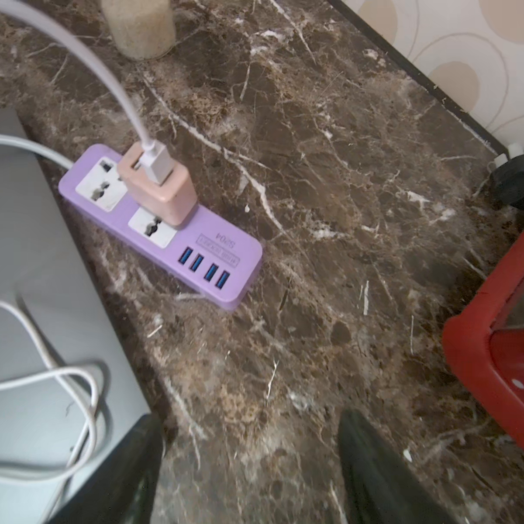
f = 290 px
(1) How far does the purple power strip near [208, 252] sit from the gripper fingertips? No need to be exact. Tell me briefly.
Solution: From the end effector fingertips to the purple power strip near [208, 252] it is 5 in.
